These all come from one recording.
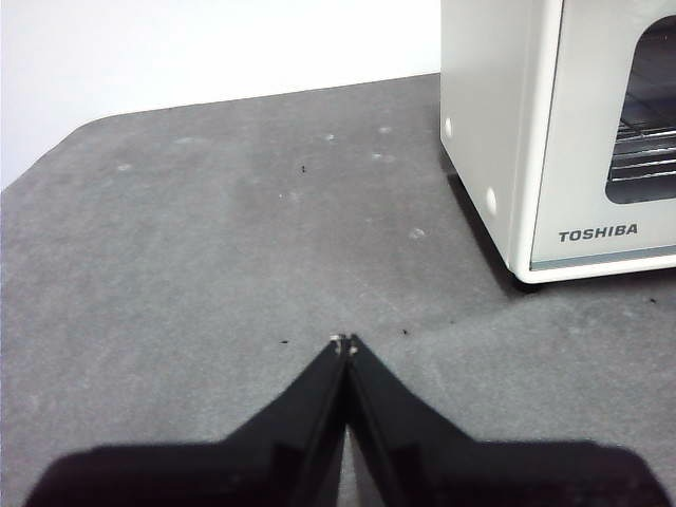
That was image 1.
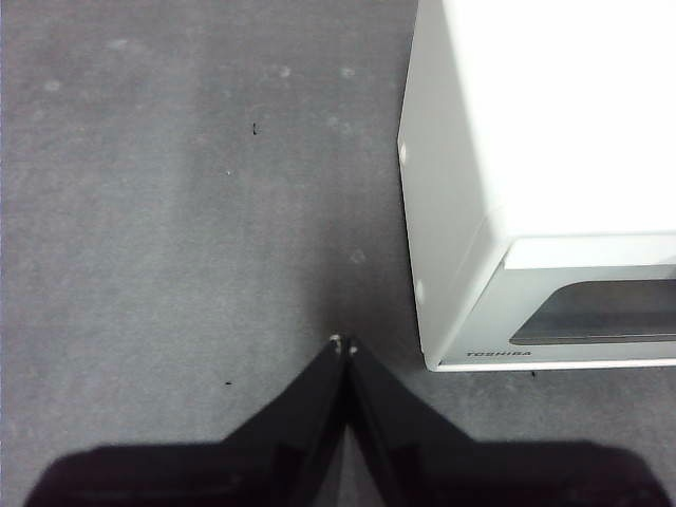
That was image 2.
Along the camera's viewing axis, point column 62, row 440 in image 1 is 25 cm out.
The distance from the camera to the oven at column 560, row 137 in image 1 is 22 cm.
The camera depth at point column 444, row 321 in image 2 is 25 cm.
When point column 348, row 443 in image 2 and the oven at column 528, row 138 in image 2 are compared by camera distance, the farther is point column 348, row 443 in image 2.
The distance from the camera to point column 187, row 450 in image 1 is 6 cm.
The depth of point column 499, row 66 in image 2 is 21 cm.
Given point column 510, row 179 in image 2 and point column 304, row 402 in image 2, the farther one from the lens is point column 510, row 179 in image 2.
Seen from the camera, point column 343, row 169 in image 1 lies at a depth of 48 cm.
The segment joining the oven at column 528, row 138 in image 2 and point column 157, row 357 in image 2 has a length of 29 cm.
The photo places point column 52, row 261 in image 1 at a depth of 40 cm.
